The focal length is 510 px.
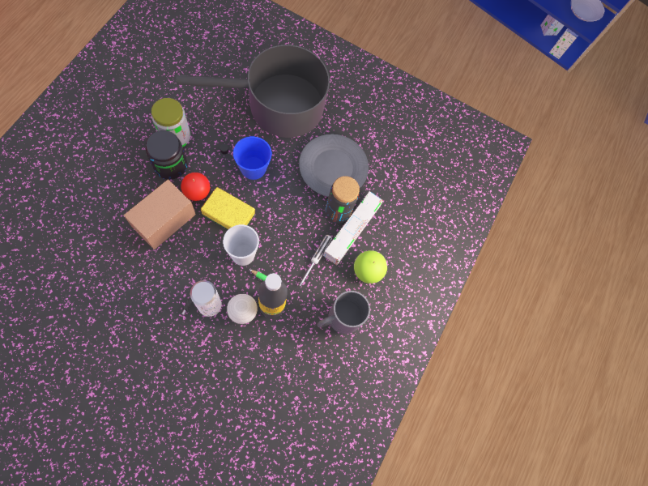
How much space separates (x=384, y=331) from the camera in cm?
118.7

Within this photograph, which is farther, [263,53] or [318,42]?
[318,42]

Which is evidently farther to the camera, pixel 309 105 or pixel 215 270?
pixel 309 105

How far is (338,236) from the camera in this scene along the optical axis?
3.961ft

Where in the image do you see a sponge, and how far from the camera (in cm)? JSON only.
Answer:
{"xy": [227, 210], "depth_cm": 120.2}

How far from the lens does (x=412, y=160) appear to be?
133.8cm

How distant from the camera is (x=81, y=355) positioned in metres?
1.10

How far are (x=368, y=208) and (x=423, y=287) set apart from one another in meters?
0.23

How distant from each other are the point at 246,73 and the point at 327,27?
4.433ft

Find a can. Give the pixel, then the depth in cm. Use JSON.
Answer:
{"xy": [206, 298], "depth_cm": 103.3}

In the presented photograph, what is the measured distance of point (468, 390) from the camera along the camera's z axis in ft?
6.74

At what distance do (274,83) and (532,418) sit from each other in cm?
164.3

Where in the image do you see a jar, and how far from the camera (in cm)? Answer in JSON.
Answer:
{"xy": [171, 118], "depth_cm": 116.8}

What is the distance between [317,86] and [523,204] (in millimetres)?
1390

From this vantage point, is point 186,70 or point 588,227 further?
point 588,227

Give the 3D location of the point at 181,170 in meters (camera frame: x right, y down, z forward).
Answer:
(-0.346, -0.175, 1.227)

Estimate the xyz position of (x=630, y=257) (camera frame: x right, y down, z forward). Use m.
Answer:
(1.402, 0.069, 2.320)

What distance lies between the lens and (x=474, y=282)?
2201 millimetres

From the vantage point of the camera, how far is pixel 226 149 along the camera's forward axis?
127.3 cm

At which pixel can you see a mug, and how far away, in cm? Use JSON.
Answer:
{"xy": [347, 313], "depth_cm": 118.7}

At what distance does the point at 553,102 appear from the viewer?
8.359ft
